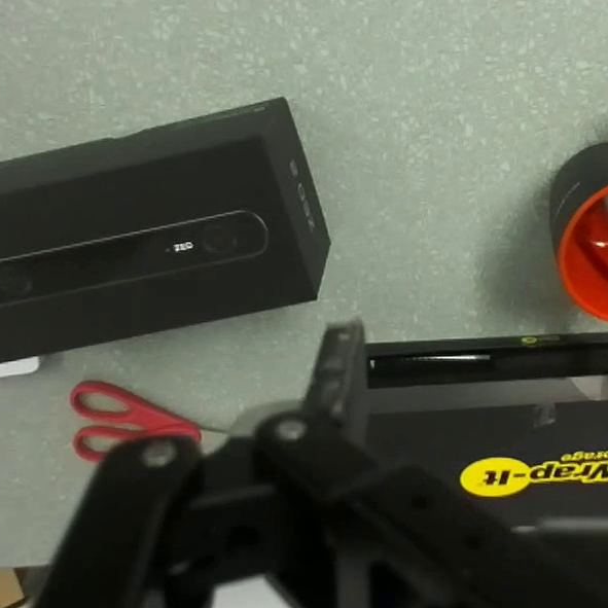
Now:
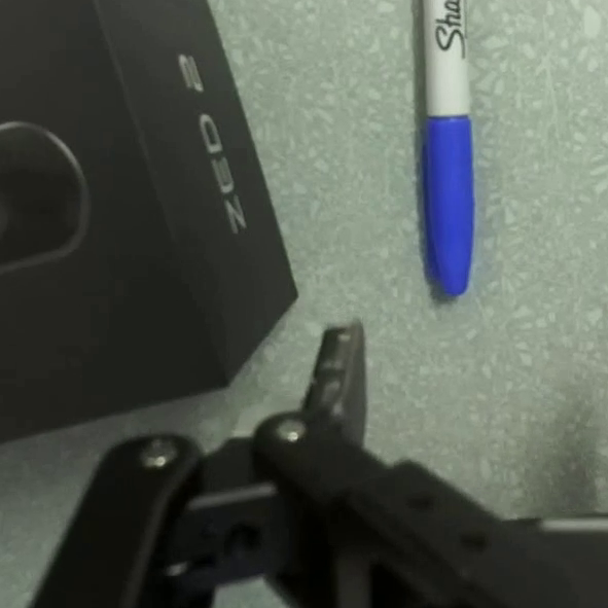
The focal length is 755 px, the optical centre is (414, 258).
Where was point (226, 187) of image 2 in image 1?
[307, 214]
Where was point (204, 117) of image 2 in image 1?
[299, 185]
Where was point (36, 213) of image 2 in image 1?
[248, 240]
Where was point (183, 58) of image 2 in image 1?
[291, 162]
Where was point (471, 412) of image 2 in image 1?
[409, 294]
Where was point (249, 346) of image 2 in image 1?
[320, 280]
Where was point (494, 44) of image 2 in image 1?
[424, 137]
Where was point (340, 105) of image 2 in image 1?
[352, 160]
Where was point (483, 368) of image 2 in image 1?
[415, 276]
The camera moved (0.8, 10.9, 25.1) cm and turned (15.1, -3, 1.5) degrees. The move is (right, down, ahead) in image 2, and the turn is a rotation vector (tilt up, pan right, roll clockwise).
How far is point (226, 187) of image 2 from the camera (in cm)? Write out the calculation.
Match in image 1: (307, 214)
Lens distortion: small
Corrected for the turn = (307, 214) rotated by (-15.1, 3, -1.5) degrees = (347, 417)
Disparity in y = 417 - 187 = 230 px
Pixels from centre = 417 - 258 = 159 px
Depth = (focal length * move down - pixels from centre * move ahead) / disparity = (755 * 10.9 - 159 * 25.1) / 230 = (8229.5 - 3990.9) / 230 = 4238.6 / 230 = 18.4 cm
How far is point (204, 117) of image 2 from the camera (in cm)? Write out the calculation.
Match in image 1: (299, 185)
Lens distortion: small
Corrected for the turn = (299, 185) rotated by (-15.1, 3, -1.5) degrees = (339, 388)
Disparity in y = 388 - 117 = 271 px
Pixels from centre = 388 - 258 = 130 px
Depth = (focal length * move down - pixels from centre * move ahead) / disparity = (755 * 10.9 - 130 * 25.1) / 271 = (8229.5 - 3263) / 271 = 4966.5 / 271 = 18.3 cm
